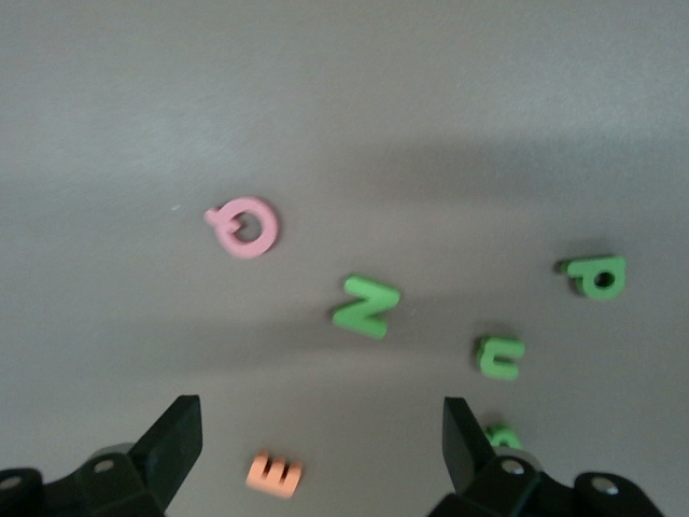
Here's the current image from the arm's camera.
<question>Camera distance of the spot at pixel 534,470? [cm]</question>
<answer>I'd say 10.5 centimetres.</answer>
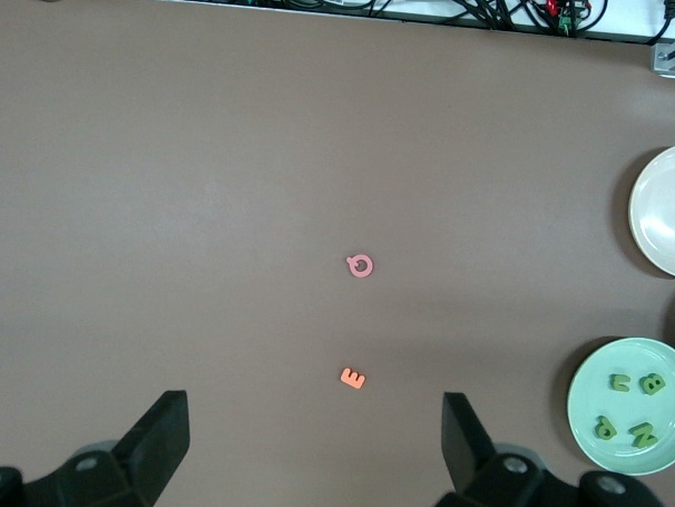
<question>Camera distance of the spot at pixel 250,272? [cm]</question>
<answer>I'd say 62.4 centimetres.</answer>
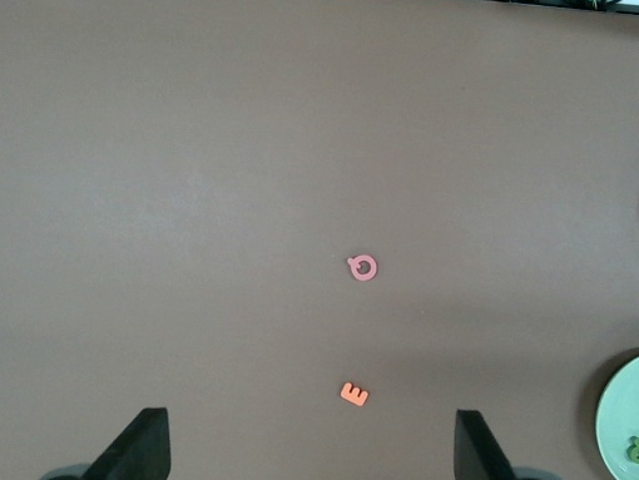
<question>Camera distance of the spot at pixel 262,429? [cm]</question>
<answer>I'd say 62.2 centimetres.</answer>
